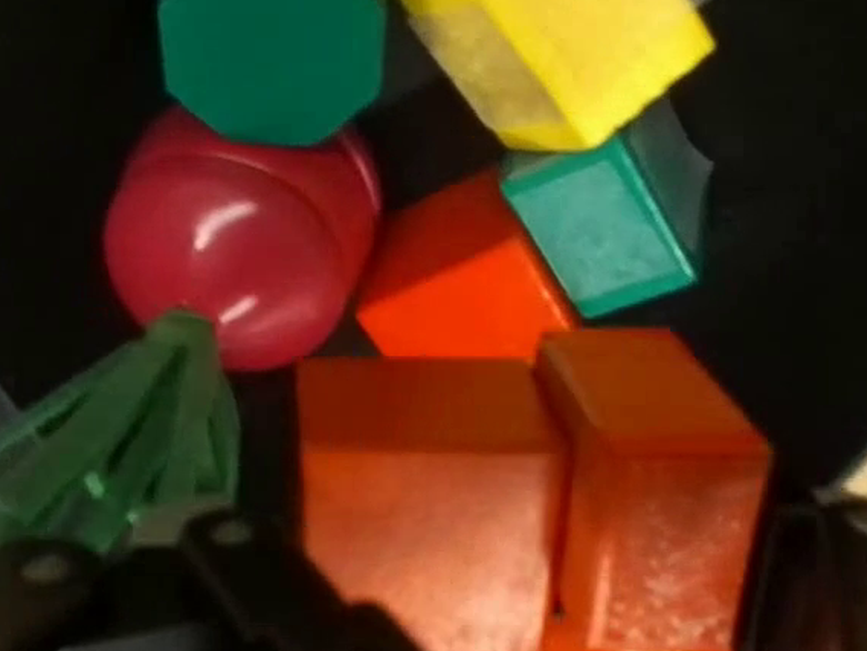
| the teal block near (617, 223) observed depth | 19.9 centimeters |
